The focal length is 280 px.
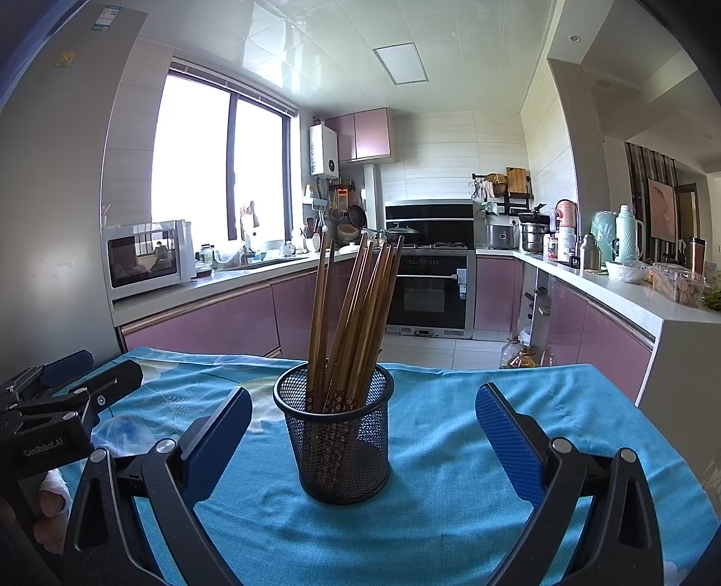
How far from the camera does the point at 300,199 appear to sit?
2.315 m

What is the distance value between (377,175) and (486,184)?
1.147 m

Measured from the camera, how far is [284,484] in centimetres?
20.6

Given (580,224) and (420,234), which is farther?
(420,234)

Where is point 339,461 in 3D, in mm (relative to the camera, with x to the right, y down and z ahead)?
(-16, 107, 178)

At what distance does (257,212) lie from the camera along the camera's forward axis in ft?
4.824

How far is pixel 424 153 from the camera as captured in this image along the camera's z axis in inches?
98.73

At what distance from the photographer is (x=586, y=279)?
66.7 cm

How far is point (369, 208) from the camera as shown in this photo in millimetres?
2806

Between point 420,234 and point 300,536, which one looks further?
point 420,234

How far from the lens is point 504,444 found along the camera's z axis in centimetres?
8.3

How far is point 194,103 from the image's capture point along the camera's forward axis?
3.831 ft

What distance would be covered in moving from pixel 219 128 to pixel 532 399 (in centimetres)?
219.1

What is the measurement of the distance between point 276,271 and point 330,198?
1.756 meters

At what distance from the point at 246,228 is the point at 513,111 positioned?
2.797 m

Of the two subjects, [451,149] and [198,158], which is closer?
[198,158]

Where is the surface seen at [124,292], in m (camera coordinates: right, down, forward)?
(-0.826, -0.069, 0.701)

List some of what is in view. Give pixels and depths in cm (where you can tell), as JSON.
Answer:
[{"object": "blue flowered tablecloth", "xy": [451, 505], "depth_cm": 17.4}, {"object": "black mesh holder", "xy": [339, 437]}]
